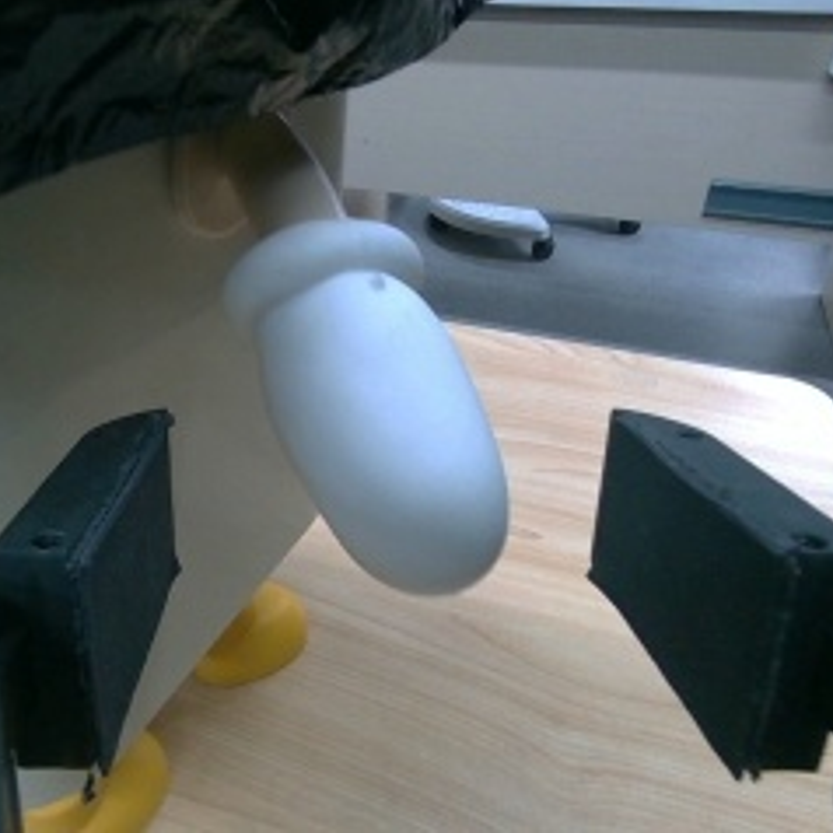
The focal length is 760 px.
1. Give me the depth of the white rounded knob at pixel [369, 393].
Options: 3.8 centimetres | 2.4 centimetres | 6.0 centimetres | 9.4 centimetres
9.4 centimetres
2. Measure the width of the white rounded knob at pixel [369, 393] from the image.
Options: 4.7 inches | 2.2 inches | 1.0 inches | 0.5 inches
1.0 inches
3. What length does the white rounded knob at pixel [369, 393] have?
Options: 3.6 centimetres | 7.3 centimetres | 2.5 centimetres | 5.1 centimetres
5.1 centimetres
